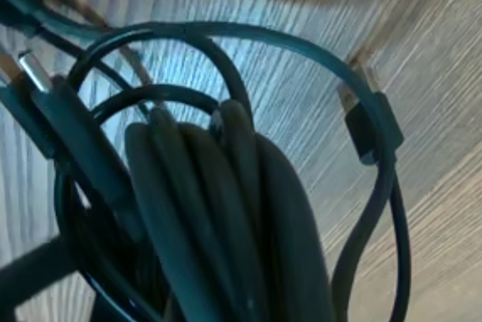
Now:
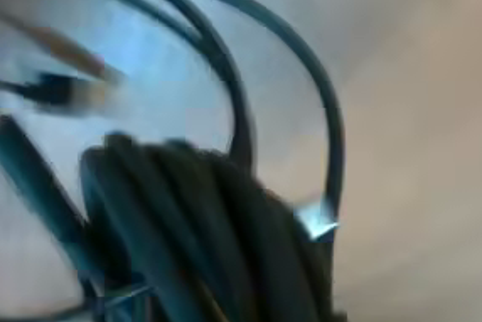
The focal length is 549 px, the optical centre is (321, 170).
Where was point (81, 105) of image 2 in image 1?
hidden
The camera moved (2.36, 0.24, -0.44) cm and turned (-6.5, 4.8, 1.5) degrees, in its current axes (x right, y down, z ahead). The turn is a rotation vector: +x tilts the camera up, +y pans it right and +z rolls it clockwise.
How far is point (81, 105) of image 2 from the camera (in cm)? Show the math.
Same point in image 1: hidden, so can't triangulate
Depth by eye: about 21.5 cm
